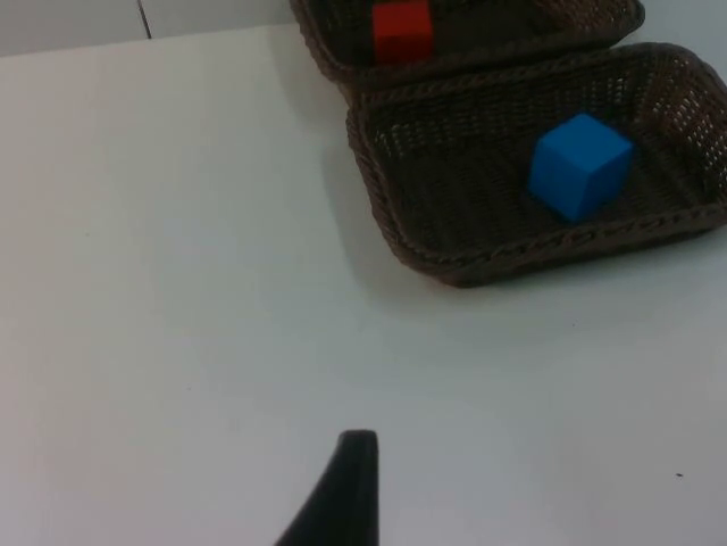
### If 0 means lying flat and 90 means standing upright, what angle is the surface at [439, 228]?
0 degrees

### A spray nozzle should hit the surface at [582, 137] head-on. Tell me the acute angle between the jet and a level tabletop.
90 degrees

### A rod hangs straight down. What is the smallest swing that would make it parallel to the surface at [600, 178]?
0 degrees

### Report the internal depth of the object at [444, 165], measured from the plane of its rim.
5.1 cm

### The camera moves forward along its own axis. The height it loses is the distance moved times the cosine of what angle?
41 degrees

